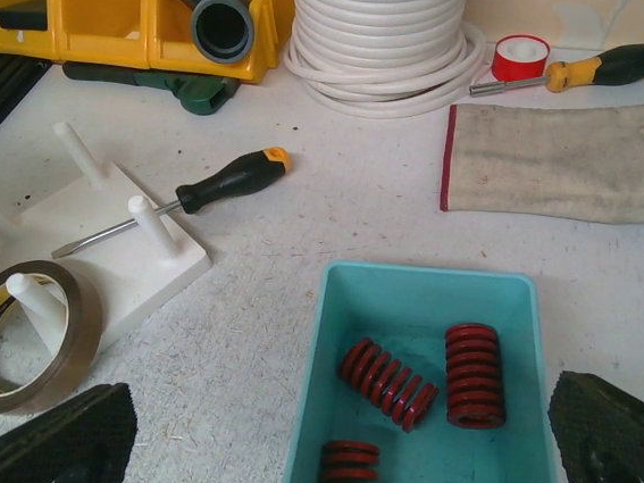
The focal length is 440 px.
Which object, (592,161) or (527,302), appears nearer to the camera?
(527,302)

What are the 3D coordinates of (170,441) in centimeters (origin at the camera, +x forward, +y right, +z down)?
(25.6, -8.8, 11.7)

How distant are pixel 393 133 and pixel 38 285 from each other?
301mm

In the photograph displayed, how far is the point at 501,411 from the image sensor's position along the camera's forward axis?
0.737 feet

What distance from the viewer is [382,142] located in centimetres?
39.7

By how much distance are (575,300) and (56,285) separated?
0.354 metres

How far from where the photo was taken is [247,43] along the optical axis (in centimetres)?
40.9

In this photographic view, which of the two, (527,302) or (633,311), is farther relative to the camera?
(633,311)

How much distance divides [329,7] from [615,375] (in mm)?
340

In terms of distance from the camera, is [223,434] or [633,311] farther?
[633,311]

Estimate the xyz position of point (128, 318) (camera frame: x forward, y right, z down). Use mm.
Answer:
(298, -130, 52)

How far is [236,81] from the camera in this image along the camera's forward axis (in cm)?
45.9

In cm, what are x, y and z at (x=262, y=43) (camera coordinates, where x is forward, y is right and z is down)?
(45.1, -6.0, -20.1)

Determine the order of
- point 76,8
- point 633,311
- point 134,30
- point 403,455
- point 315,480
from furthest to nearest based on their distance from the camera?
point 134,30
point 76,8
point 633,311
point 403,455
point 315,480

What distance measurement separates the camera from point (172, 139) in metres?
0.429

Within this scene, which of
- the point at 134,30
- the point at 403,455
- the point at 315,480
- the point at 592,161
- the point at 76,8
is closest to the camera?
the point at 315,480

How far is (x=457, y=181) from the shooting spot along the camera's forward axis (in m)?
0.338

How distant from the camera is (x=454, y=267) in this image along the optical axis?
31.0cm

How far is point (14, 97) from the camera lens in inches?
19.32

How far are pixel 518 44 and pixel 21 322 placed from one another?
49.6 cm

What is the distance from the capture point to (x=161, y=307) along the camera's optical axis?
0.314m

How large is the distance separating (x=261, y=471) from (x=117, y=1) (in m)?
0.556

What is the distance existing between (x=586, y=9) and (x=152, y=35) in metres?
0.448
